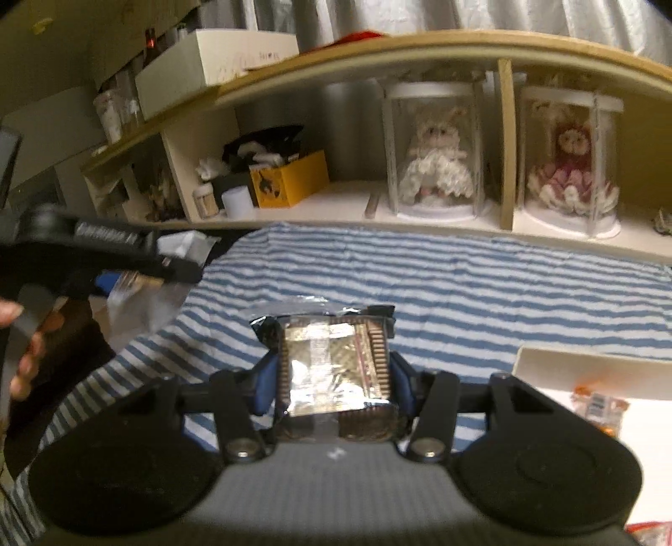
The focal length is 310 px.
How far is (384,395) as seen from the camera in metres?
0.104

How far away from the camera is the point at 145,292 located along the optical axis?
0.171 meters

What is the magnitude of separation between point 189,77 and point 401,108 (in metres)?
0.384

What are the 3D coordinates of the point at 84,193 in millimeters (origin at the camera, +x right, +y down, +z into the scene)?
(-1484, -543, 1346)

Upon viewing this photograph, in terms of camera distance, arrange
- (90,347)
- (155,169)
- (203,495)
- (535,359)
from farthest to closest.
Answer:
1. (155,169)
2. (90,347)
3. (535,359)
4. (203,495)

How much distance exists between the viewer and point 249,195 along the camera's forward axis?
659mm

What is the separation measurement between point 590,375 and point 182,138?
2.783 ft

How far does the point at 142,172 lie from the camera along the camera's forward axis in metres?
0.948

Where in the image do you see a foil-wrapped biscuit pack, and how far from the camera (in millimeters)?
(336, 366), 112 millimeters

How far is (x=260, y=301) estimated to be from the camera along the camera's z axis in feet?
1.241

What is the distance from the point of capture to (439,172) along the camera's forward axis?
432 mm

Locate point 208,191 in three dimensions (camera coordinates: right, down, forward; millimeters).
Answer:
(-306, -228, 688)

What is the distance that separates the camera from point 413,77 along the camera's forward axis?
15.18 inches

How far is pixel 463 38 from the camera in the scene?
27.0cm

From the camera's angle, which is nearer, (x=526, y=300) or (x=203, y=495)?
(x=203, y=495)

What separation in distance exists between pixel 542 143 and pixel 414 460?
1.757 ft

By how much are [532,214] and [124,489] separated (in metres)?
0.548

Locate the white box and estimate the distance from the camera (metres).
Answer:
(588, 366), 0.190 metres

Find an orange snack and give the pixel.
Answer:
(599, 410)

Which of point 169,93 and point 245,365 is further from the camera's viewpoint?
point 169,93
